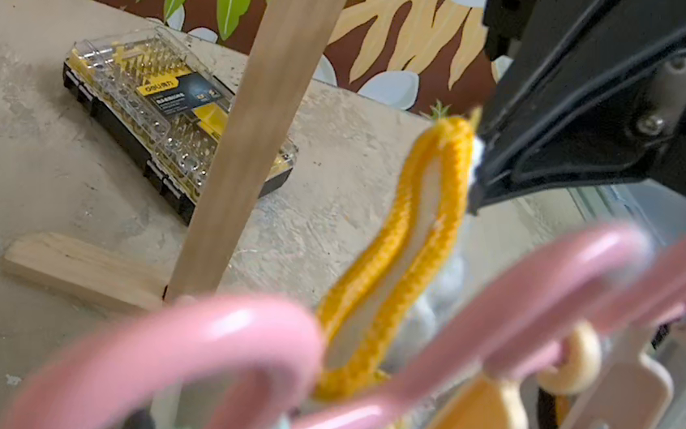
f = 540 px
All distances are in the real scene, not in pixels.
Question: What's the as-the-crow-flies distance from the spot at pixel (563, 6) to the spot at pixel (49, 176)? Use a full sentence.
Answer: Going straight from the spot at pixel (563, 6) to the spot at pixel (49, 176) covers 13.3 inches.

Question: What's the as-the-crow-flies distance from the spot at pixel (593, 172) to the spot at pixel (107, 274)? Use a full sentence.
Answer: Going straight from the spot at pixel (593, 172) to the spot at pixel (107, 274) covers 10.3 inches.

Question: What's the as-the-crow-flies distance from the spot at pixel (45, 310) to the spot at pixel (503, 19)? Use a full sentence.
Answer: Going straight from the spot at pixel (45, 310) to the spot at pixel (503, 19) covers 10.9 inches.

